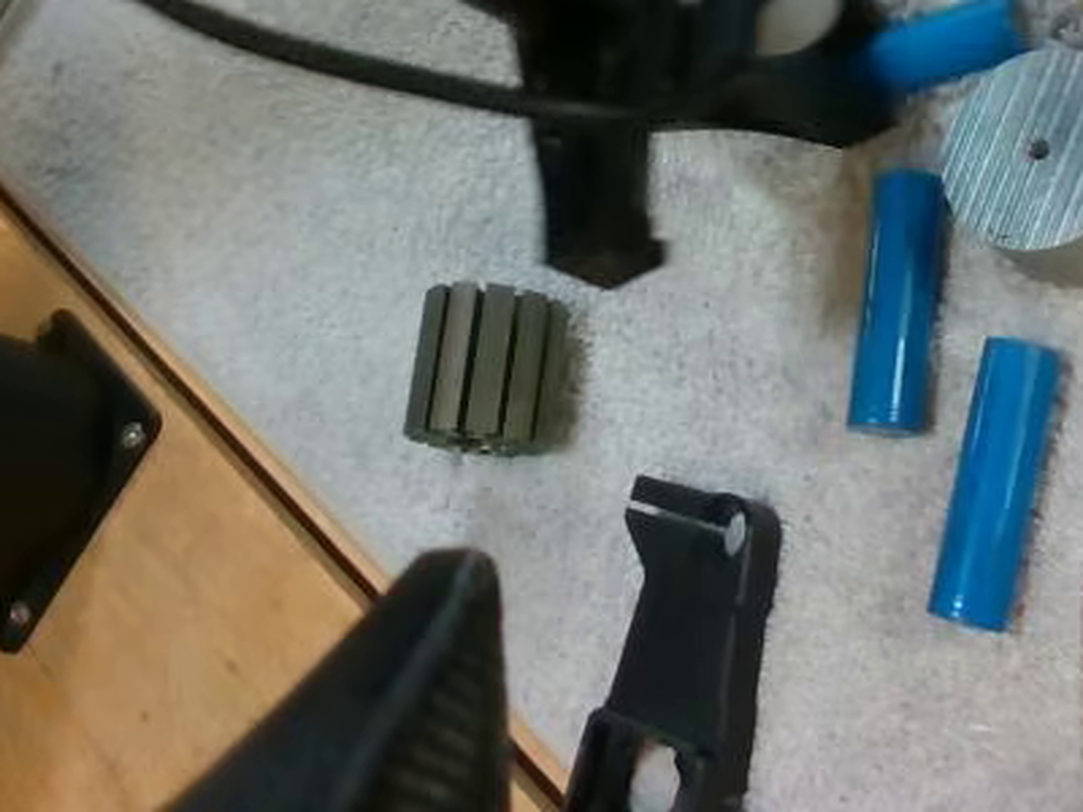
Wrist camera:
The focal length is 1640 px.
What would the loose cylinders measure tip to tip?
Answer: about 6.3 centimetres
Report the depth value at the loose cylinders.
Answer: about 39.0 centimetres
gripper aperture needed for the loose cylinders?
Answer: about 1.8 centimetres
